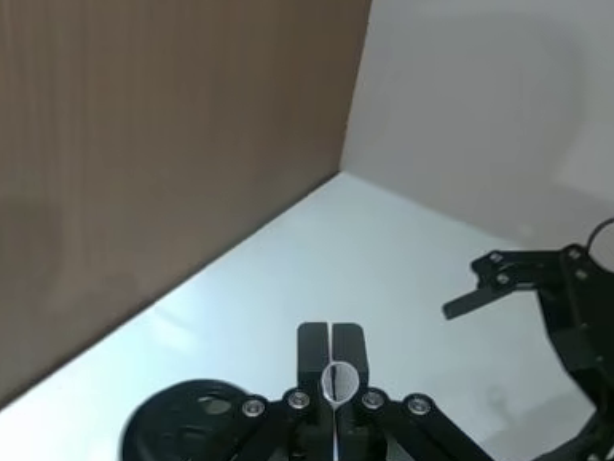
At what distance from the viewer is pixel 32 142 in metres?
0.39

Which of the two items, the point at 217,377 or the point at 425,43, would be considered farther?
the point at 425,43

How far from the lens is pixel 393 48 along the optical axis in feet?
2.40

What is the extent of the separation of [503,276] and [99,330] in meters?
0.37

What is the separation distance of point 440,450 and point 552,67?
1.959 feet

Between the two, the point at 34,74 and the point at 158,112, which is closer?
the point at 34,74

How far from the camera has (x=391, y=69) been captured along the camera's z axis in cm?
74.9

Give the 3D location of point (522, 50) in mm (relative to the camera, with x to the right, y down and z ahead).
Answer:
(229, -192, 658)

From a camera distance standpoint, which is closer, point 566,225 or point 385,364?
point 385,364

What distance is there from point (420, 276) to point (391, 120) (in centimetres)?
20.7

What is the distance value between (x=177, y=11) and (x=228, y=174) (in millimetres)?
204

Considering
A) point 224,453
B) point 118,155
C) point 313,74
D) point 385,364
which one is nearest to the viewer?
point 224,453

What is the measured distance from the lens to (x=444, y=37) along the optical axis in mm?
695

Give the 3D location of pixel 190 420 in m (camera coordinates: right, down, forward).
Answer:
(-0.063, 0.103, 0.345)

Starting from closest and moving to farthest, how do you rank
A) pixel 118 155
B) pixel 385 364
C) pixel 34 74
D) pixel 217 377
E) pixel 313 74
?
pixel 34 74, pixel 118 155, pixel 217 377, pixel 385 364, pixel 313 74

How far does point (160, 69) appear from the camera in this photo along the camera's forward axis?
45.9cm

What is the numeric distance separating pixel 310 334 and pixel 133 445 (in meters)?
0.21

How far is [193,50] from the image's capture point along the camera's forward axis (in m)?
0.48

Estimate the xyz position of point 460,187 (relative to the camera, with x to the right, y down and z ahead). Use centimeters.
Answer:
(19.0, -5.4, 77.9)

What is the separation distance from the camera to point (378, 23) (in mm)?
727

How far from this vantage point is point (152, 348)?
1.736 feet

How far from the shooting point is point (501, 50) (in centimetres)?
66.9
